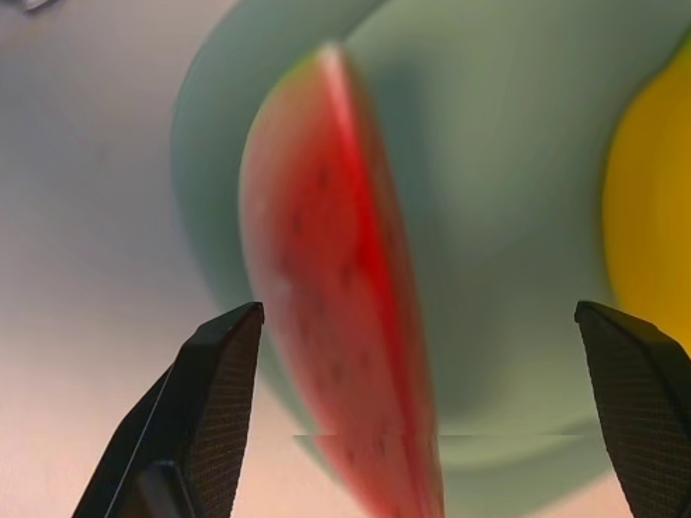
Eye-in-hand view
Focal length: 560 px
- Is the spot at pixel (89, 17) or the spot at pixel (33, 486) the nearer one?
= spot at pixel (89, 17)
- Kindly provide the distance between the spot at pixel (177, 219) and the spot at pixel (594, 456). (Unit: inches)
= 7.2
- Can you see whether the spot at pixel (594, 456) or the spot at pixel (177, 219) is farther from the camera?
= spot at pixel (594, 456)
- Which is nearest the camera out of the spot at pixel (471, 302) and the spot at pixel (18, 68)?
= spot at pixel (18, 68)
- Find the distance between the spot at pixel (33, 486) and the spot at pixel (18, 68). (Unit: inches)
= 5.4
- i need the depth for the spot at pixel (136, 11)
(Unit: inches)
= 6.3
